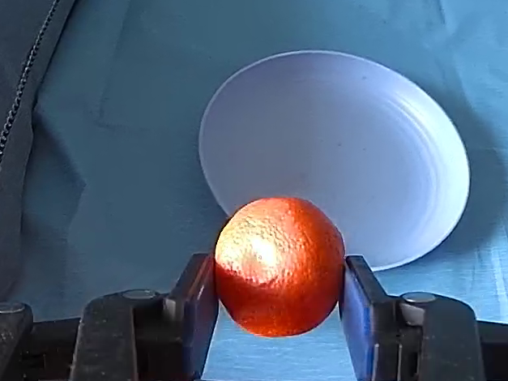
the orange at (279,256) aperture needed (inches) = 1.2
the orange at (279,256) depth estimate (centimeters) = 13.7
